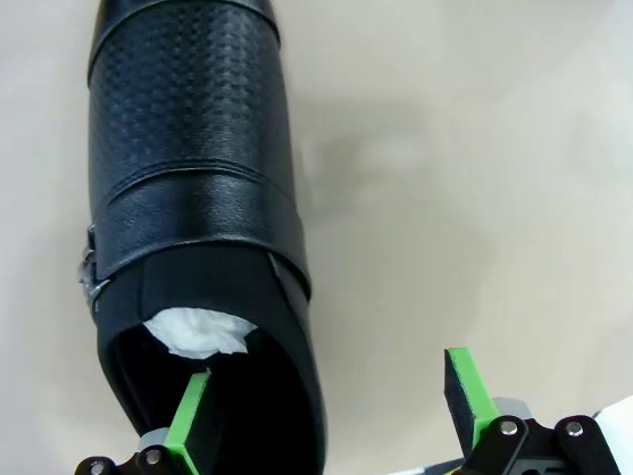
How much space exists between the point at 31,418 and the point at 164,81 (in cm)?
23.4

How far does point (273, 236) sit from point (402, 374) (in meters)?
0.14

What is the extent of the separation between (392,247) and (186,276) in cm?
12.1

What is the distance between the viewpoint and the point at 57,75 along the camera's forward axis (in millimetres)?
166

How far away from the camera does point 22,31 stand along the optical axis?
6.21 inches

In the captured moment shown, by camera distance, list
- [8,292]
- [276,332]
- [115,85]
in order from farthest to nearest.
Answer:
[8,292]
[115,85]
[276,332]

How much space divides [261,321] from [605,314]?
0.792ft

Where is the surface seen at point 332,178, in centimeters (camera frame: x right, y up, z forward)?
(0.7, 2.7, 19.1)

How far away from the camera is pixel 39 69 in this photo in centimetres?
16.4

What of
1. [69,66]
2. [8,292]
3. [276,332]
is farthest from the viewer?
[8,292]

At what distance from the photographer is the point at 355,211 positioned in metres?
0.20

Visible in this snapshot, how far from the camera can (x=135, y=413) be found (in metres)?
0.13

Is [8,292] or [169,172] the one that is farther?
[8,292]

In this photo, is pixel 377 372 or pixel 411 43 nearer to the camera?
pixel 411 43

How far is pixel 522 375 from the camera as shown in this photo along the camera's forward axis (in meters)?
0.23

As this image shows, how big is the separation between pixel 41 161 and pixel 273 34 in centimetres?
13.2

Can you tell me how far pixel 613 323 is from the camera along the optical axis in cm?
22.7

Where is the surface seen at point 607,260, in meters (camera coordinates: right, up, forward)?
(0.184, -0.013, 0.215)

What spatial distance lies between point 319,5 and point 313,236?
111 mm

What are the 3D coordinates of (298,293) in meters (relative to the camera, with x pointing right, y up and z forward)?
(-0.005, -0.017, 0.121)

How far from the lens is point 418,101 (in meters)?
0.19

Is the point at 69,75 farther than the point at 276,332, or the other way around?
the point at 69,75

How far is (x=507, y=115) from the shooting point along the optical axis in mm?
191
